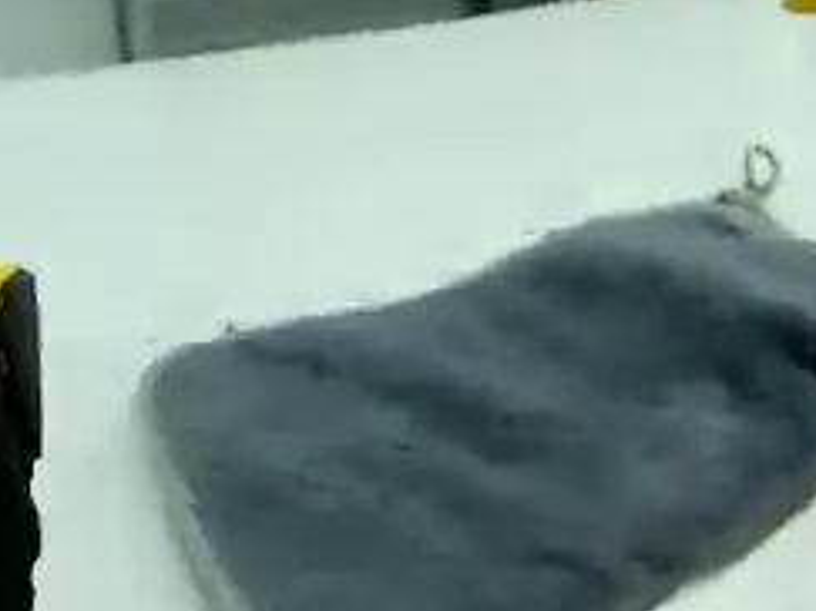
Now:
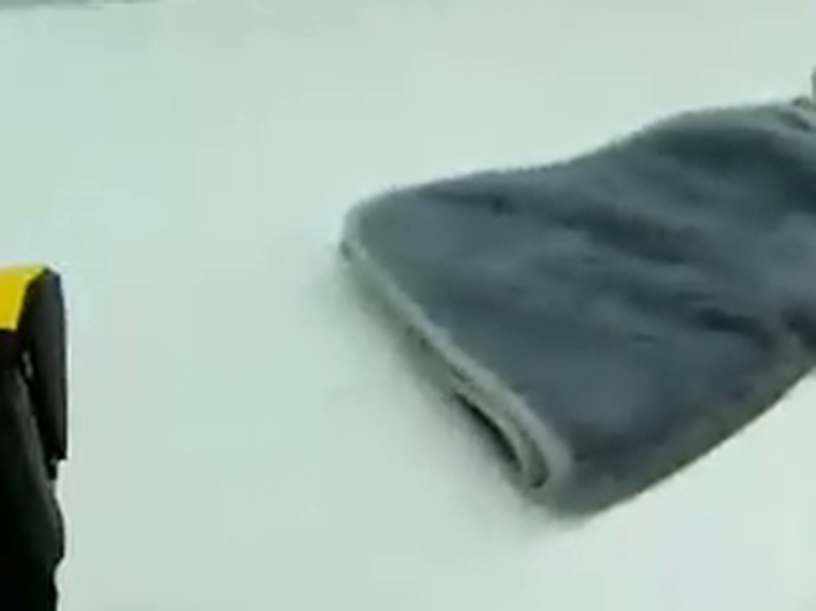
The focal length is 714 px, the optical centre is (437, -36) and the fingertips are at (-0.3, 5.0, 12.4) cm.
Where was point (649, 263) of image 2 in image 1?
[477, 460]
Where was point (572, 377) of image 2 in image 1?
out of view
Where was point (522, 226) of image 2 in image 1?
[336, 397]
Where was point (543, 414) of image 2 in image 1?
out of view
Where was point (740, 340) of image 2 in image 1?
[568, 576]
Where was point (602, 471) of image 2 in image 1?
out of view
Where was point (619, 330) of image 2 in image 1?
[426, 545]
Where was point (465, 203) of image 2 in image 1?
[278, 362]
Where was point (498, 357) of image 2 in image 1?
[259, 576]
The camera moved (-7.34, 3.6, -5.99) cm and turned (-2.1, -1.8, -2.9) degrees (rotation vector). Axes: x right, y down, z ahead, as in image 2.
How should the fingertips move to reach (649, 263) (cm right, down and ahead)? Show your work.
In image 1: (477, 460)
Lens distortion: too large to triangulate
Depth by eye ≈ 26.0 cm
Right of the camera ≈ 8.5 cm
Down from the camera ≈ 12.0 cm
From the fingertips = (right, down, depth) - fingertips = (8.5, 12.0, 26.0) - (-0.3, 5.0, 12.4) = (8.8, 7.0, 13.6) cm
Is that point where the fingertips would close? no
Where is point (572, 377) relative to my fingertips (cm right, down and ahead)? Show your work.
In image 1: out of view, so can't triangulate
Depth by eye ≈ 19.2 cm
Right of the camera ≈ 4.2 cm
Down from the camera ≈ 12.8 cm
From the fingertips = (right, down, depth) - fingertips = (4.2, 12.8, 19.2) - (-0.3, 5.0, 12.4) = (4.5, 7.8, 6.8) cm
Is that point where the fingertips would close? no
